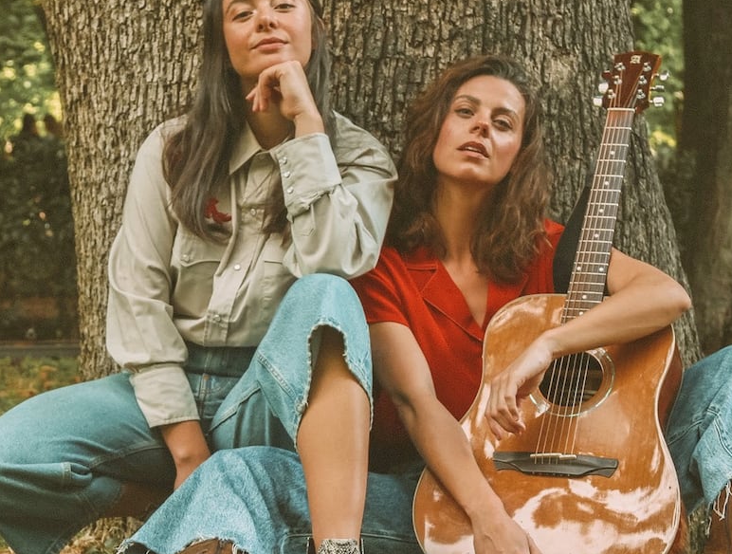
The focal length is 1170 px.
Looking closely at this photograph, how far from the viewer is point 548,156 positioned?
4.13m

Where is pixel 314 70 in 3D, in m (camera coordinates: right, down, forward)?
(-0.16, -0.62, 3.58)

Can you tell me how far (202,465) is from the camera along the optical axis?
3083 millimetres

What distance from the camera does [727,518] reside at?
3.08 meters

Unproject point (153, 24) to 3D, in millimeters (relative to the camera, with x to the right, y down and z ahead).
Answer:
(-740, -878, 4143)

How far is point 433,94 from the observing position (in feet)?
12.0

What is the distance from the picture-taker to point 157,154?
359cm

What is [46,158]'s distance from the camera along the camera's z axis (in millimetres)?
10222

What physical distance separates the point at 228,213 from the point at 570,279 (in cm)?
104

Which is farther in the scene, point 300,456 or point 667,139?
point 667,139

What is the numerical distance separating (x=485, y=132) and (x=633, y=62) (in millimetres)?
629

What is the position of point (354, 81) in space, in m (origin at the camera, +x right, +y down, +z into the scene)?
(-0.04, -0.67, 4.05)

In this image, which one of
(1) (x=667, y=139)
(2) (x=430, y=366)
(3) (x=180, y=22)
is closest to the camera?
(2) (x=430, y=366)

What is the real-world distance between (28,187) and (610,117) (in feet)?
24.2

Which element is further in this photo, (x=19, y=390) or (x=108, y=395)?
(x=19, y=390)

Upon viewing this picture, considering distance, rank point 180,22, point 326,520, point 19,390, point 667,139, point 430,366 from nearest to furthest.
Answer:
1. point 326,520
2. point 430,366
3. point 180,22
4. point 19,390
5. point 667,139

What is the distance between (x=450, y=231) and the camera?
3612 mm

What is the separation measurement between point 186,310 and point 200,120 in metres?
0.57

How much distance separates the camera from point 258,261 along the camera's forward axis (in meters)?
3.39

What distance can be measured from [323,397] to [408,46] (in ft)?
5.05

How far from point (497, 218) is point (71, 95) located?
1.78m

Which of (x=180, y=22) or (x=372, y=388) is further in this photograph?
(x=180, y=22)

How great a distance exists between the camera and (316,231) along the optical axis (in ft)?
10.5
